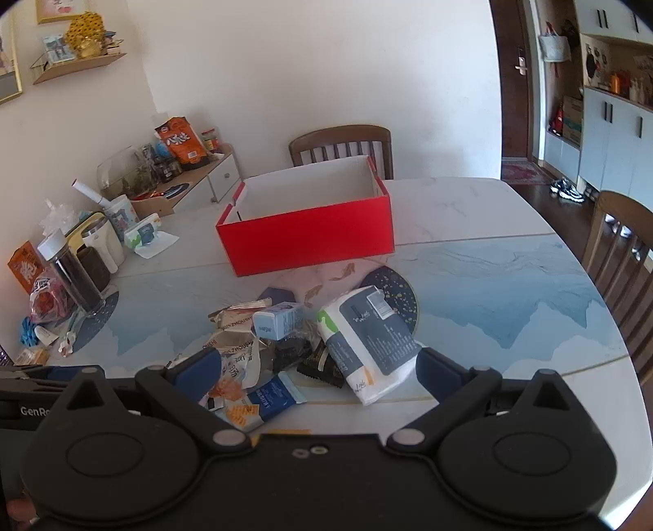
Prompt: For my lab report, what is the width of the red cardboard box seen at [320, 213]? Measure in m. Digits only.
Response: 0.275

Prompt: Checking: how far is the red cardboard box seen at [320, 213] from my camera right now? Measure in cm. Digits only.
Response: 44.8

